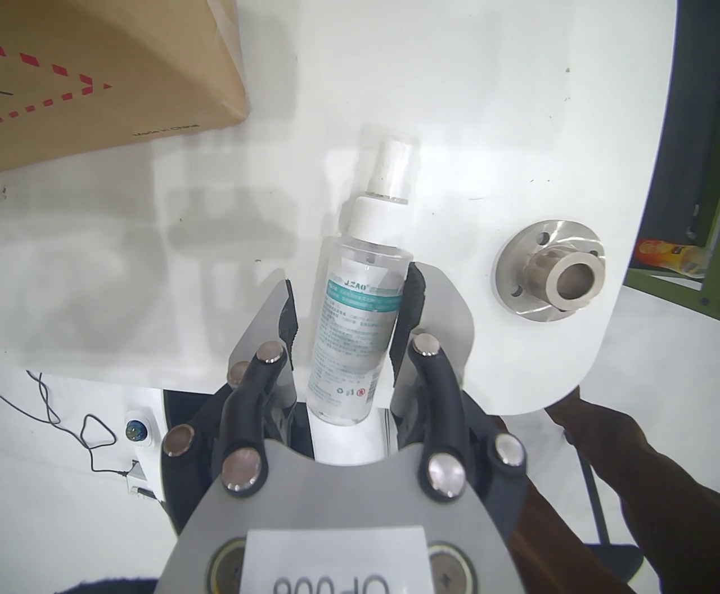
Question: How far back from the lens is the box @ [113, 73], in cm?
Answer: 7.3 cm

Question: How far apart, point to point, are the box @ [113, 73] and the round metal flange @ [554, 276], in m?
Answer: 0.183 m

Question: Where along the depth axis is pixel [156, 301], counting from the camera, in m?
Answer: 0.167 m

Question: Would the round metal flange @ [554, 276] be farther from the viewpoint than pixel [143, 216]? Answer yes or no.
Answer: no

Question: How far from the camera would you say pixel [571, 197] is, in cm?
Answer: 13.5 cm

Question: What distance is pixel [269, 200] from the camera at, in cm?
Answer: 14.6 cm

